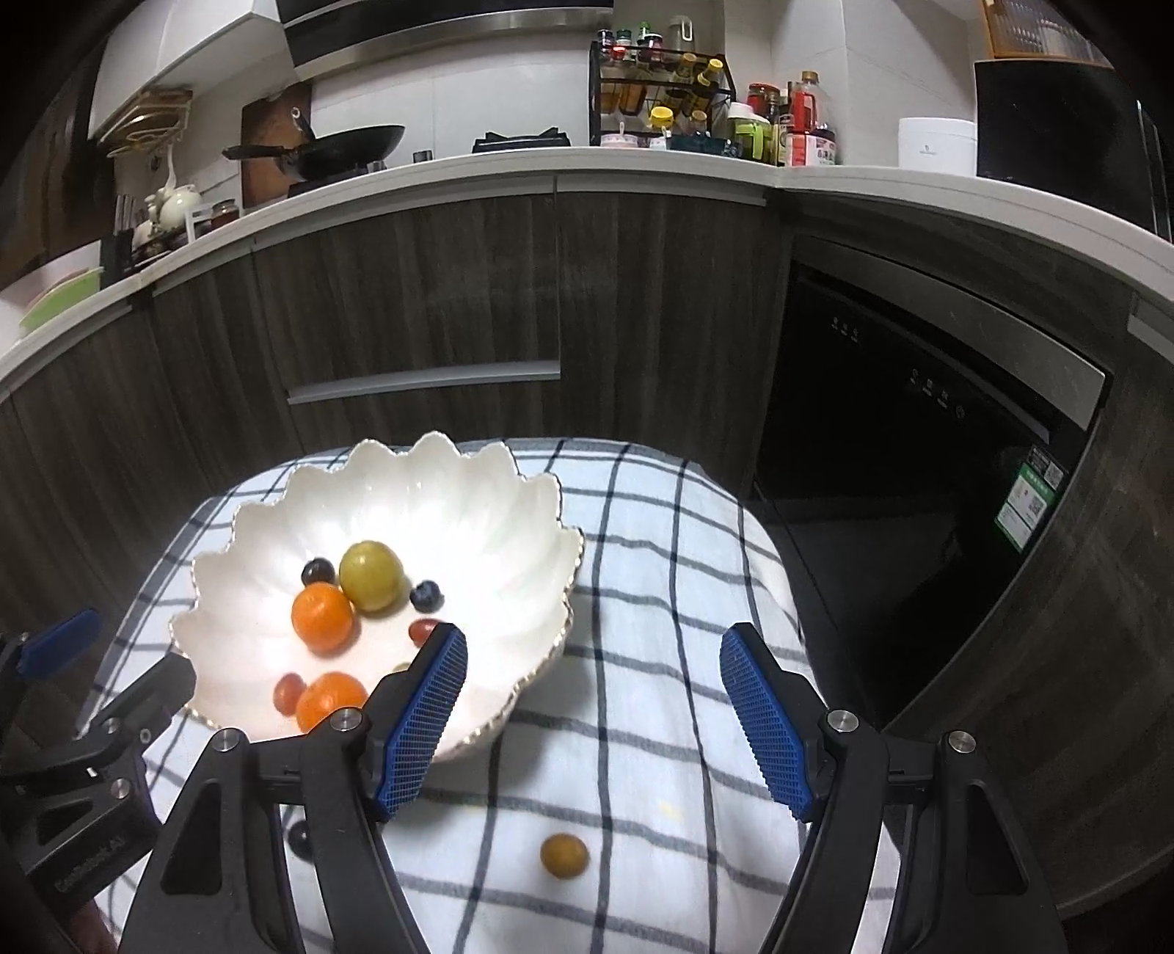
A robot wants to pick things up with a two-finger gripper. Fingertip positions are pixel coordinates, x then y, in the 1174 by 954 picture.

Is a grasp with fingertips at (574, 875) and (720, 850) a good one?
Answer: No

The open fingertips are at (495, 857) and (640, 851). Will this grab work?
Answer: Yes

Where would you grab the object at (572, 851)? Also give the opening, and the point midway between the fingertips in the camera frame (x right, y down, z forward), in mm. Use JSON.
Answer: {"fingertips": [[530, 882], [599, 829]], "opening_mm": 44, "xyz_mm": [-14, 165, 166]}

